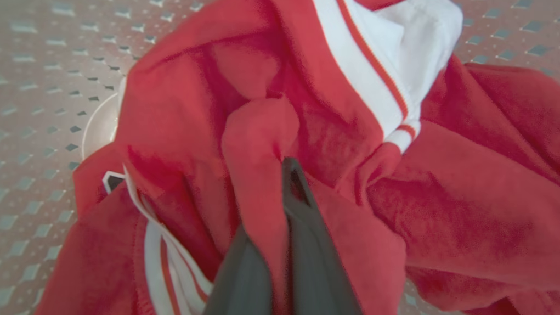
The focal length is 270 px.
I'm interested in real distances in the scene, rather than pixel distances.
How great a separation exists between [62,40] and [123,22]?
0.021m

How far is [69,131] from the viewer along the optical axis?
0.142m

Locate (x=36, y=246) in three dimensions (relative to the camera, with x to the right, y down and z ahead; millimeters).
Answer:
(-114, 42, 125)

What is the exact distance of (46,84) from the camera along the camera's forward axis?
10.4 centimetres

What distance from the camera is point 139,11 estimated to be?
9.5cm

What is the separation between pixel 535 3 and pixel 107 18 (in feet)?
0.590

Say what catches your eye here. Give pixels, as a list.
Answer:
- clothing (485, 189)

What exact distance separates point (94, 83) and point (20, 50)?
44 mm

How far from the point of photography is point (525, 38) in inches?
4.91

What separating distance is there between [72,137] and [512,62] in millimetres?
244

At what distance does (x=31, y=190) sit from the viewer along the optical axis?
0.127 m

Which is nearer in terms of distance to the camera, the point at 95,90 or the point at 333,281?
the point at 333,281

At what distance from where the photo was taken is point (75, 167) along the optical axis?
0.490ft

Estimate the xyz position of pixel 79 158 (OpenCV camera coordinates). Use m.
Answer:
(-0.118, 0.000, 0.158)

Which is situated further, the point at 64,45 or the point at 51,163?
the point at 51,163

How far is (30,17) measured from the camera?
73 millimetres

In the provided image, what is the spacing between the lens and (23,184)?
0.399ft

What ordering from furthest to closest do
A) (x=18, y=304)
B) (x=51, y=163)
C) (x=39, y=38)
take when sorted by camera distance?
(x=51, y=163)
(x=18, y=304)
(x=39, y=38)
